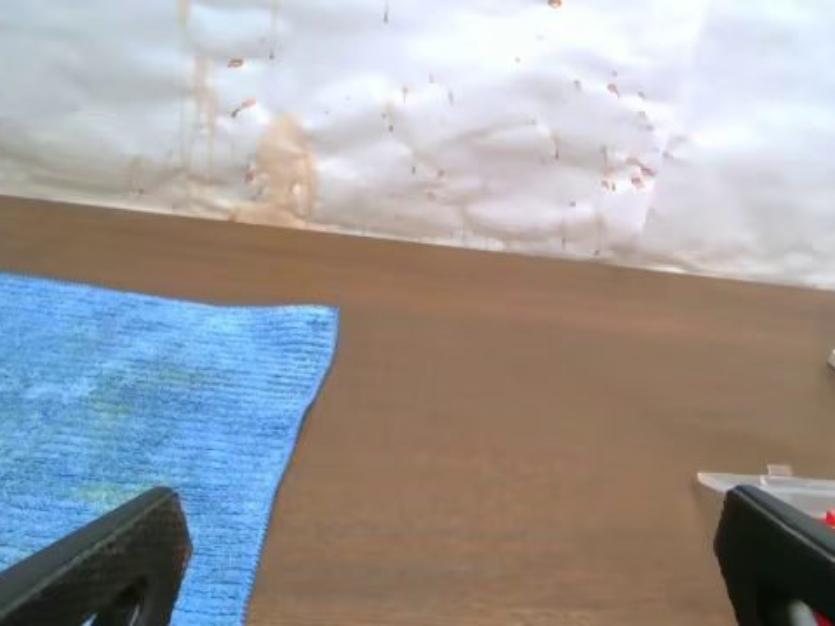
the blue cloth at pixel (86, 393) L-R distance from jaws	9 inches left
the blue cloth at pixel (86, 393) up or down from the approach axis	down
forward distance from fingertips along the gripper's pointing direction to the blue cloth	8 inches
